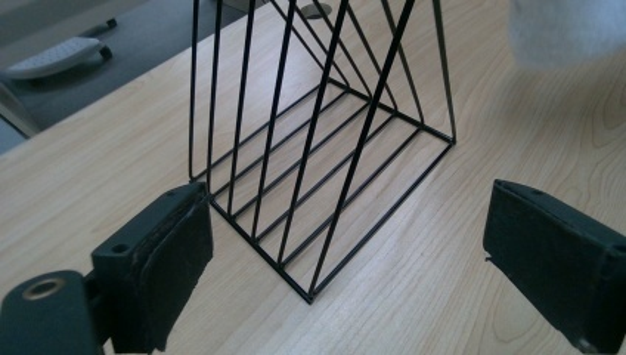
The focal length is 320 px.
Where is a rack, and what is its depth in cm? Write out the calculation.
Pixel: (313, 169)
Opposite edges: (189, 151), (448, 151)
Apparent size = 448 - 189 = 259 px
Physical size: about 24.9 cm
Distance from the camera = focal length * physical size / apparent size = 320 * 24.9 / 259 = 30.8 cm
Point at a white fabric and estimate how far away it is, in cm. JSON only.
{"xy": [566, 33], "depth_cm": 25.0}
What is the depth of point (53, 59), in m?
1.40
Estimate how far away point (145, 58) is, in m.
1.53
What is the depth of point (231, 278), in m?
0.24
